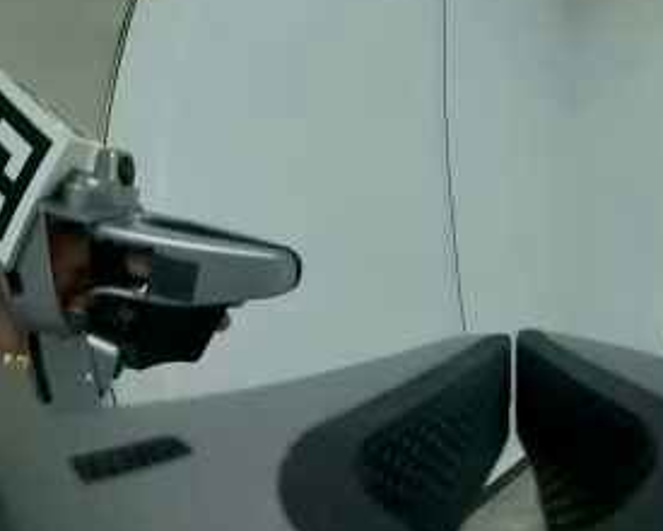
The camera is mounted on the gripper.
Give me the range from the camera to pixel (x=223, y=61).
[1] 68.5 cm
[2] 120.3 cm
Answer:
[1]
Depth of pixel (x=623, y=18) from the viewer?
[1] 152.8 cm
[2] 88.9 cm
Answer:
[2]
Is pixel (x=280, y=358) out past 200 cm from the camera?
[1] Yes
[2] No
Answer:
[2]
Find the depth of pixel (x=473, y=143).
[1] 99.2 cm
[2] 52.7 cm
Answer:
[1]
